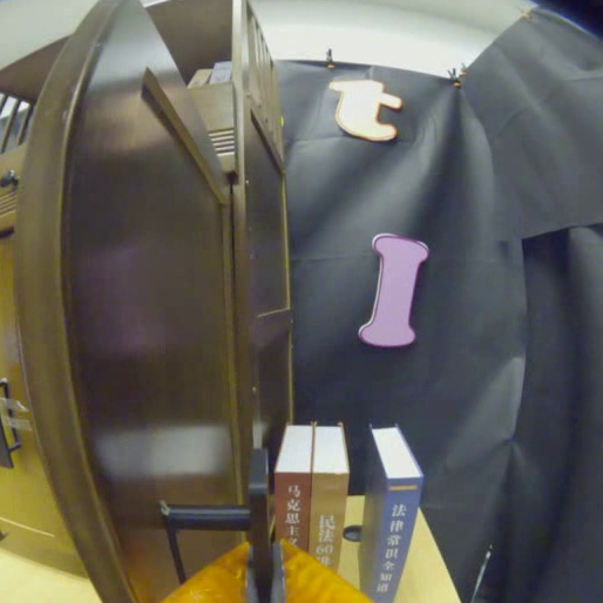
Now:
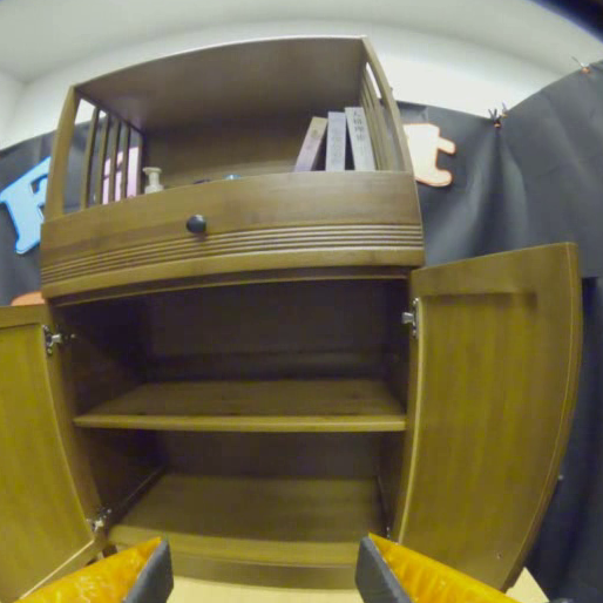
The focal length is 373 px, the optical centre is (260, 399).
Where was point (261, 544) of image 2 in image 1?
hidden
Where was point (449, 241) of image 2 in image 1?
[393, 195]
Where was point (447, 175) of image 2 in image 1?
[390, 129]
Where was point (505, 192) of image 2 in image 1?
[465, 148]
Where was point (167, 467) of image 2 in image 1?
hidden
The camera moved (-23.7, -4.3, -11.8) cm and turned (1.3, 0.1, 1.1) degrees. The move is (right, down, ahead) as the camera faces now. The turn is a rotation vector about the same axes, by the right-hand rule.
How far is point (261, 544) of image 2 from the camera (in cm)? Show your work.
In image 1: hidden, so can't triangulate
Depth by eye: about 64.4 cm
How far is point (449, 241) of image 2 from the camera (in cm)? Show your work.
In image 1: (393, 195)
Lens distortion: too large to triangulate
Depth by eye: about 91.7 cm
